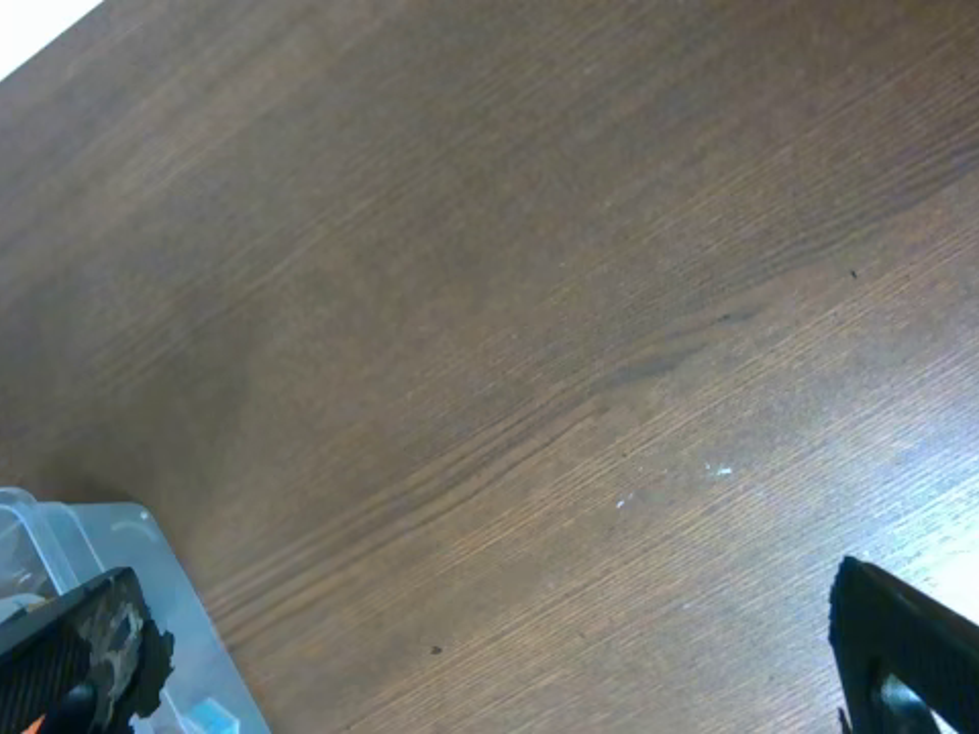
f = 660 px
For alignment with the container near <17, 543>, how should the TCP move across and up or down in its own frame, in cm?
22.3 cm to the left, then 14.5 cm down

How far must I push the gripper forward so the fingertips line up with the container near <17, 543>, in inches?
7.3 in

